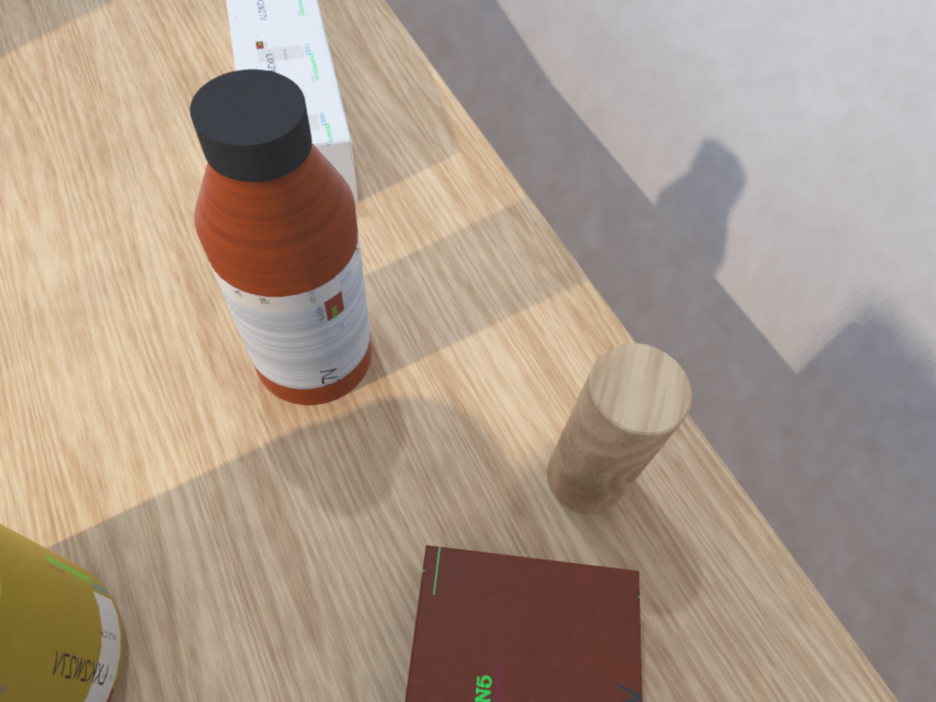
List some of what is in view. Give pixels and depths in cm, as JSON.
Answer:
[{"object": "bottle", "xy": [281, 238], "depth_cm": 19.6}]

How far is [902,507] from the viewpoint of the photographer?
0.35m

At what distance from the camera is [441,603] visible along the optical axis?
21.6 cm

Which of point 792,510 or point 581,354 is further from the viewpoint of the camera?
point 792,510

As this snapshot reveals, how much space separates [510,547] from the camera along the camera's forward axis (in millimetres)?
255

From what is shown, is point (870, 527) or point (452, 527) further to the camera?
point (870, 527)

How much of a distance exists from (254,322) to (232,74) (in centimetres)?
7.9

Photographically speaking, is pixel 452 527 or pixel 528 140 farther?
pixel 528 140

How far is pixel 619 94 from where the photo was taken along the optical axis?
437 millimetres

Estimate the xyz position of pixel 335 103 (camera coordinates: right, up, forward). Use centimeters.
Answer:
(-6.2, 11.5, 31.4)

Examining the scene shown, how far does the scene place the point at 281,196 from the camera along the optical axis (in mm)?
189

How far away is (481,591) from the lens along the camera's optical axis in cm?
21.8

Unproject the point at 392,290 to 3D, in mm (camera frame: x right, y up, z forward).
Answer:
(-35, 28, 311)

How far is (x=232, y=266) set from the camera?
20.2cm

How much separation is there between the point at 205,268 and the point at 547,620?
215mm

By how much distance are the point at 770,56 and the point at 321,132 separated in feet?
0.71

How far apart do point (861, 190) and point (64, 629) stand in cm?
34.8

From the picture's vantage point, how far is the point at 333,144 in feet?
0.99
